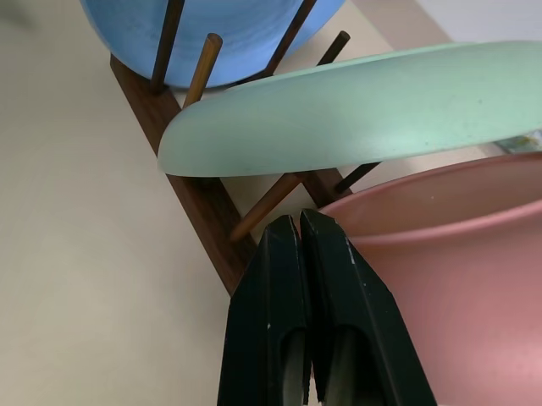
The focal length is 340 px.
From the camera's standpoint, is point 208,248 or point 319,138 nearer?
point 319,138

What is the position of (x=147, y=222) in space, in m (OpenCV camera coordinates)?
(-0.072, 0.012, 0.203)

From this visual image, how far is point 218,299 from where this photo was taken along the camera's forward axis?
0.202 meters

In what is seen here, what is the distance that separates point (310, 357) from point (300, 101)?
64mm

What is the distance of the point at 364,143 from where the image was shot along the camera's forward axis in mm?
86

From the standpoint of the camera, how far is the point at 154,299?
186 mm

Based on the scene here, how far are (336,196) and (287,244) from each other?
177 mm

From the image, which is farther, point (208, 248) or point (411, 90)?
point (208, 248)

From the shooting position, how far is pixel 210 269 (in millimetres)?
208

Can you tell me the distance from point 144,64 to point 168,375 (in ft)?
0.609

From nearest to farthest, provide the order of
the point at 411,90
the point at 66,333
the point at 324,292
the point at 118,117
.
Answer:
the point at 324,292 → the point at 411,90 → the point at 66,333 → the point at 118,117

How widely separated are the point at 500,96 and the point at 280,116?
5.7cm

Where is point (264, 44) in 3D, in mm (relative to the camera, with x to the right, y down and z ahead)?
(-2, -125, 262)

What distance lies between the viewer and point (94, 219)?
19.1 centimetres

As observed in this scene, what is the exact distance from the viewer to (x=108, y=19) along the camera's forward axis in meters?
0.180

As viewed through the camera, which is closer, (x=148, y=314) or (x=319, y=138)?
(x=319, y=138)

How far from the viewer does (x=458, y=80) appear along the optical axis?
0.086m

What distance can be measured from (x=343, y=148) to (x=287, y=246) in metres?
0.031

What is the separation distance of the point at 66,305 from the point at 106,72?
0.518 ft

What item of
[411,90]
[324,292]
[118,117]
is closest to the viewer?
[324,292]

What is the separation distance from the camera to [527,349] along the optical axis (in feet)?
0.282

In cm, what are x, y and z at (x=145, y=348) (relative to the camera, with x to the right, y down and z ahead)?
(-6.4, 7.7, 17.4)

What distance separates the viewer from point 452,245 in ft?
0.292
